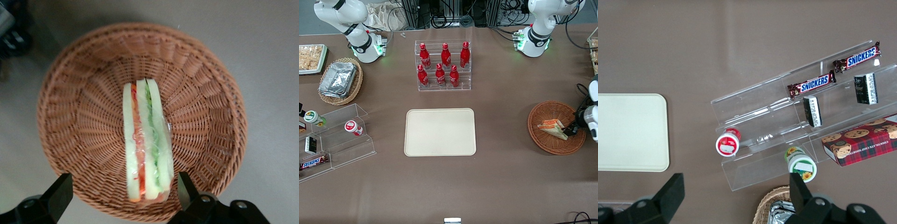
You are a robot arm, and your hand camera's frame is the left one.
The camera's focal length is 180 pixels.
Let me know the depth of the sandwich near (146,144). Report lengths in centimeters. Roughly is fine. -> 21 centimeters or so.
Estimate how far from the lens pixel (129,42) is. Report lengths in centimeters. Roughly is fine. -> 22 centimeters.
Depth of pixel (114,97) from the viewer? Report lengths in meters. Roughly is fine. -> Looks like 0.27 meters.
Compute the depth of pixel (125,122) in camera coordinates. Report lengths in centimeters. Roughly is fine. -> The camera is 22 centimeters from pixel (125,122).
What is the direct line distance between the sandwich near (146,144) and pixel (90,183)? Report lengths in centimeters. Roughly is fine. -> It comes to 15 centimeters.
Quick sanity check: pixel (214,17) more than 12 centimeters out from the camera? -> yes
